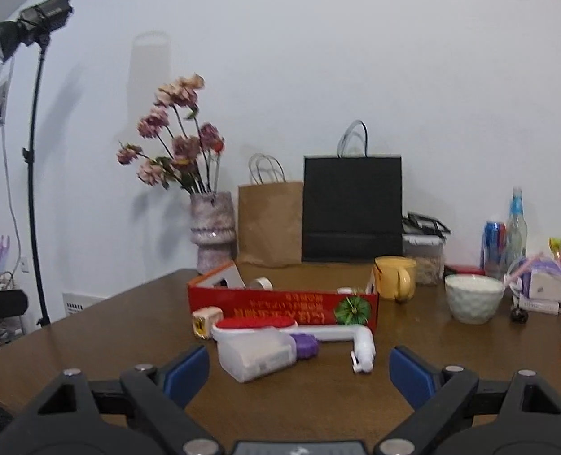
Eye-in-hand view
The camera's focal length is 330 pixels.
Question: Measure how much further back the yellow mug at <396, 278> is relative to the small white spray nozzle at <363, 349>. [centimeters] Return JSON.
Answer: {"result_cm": 26.7}

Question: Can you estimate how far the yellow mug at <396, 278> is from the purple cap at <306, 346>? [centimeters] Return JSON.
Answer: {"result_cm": 32.8}

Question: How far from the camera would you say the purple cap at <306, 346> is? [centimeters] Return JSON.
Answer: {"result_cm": 43.2}

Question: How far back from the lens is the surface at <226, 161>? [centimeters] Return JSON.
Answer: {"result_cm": 104.8}

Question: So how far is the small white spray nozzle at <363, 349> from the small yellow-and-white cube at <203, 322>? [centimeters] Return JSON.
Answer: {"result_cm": 25.1}

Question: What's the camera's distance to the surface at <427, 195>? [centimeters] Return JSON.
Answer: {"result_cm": 87.6}

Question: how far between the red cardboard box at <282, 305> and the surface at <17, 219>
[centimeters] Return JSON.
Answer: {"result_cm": 178.9}

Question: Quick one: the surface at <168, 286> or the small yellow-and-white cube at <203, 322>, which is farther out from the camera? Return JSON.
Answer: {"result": "surface at <168, 286>"}

